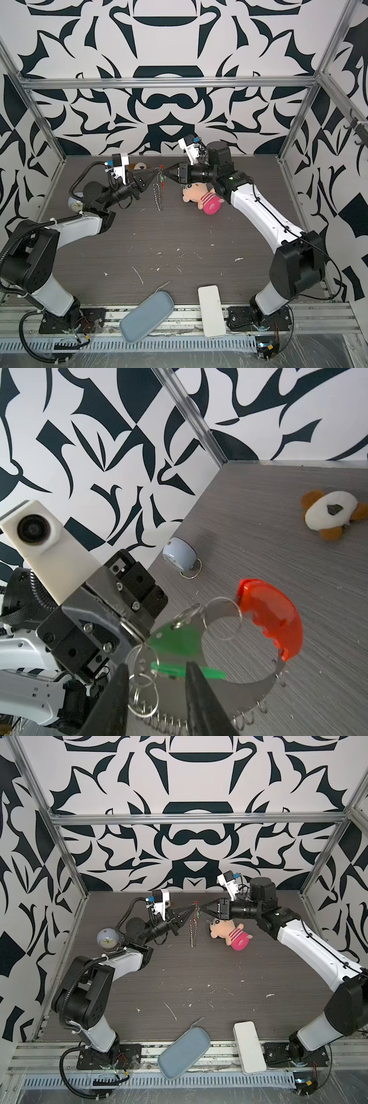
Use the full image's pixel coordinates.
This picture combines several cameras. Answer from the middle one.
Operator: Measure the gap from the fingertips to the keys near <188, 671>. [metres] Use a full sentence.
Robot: The distance from the fingertips to the keys near <188, 671> is 0.017 metres.
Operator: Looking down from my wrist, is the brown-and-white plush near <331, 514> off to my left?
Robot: No.
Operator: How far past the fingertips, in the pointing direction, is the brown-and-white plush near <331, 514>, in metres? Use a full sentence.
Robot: Depth-wise, along the approach, the brown-and-white plush near <331, 514> lies in front of the fingers by 0.277 metres.
